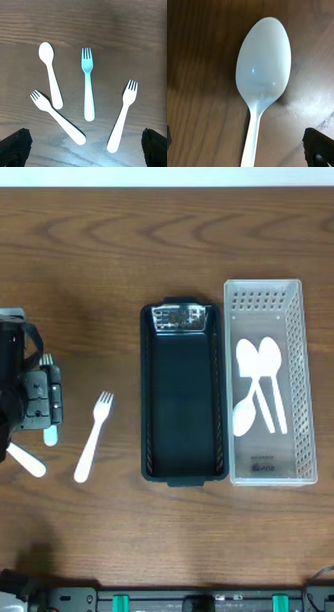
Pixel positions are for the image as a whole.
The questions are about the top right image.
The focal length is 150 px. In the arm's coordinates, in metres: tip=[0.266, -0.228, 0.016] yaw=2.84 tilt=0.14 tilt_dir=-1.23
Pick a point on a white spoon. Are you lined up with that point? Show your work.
White spoon: pixel (261, 73)
Spot straight below the gripper: (238, 114)
Gap right in the image ≈ 0.016 m
Gap up in the image ≈ 0.035 m
Image right, in the arm's axes = (cos(yaw), sin(yaw)) = (cos(2.84), sin(2.84)) = (-0.955, 0.297)
Image up, in the arm's axes = (-sin(yaw), cos(yaw)) = (-0.297, -0.955)
Move = gap right × image right + gap up × image up = 0.016 × (-0.955, 0.297) + 0.035 × (-0.297, -0.955) = (-0.026, -0.029) m
Target = tip + move = (0.266, -0.228) + (-0.026, -0.029) = (0.240, -0.257) m
Length of the move = √((-0.026)² + (-0.029)²) = 0.039 m
Lined up (within 0.02 m)? 0.039 ≥ 0.02, so no
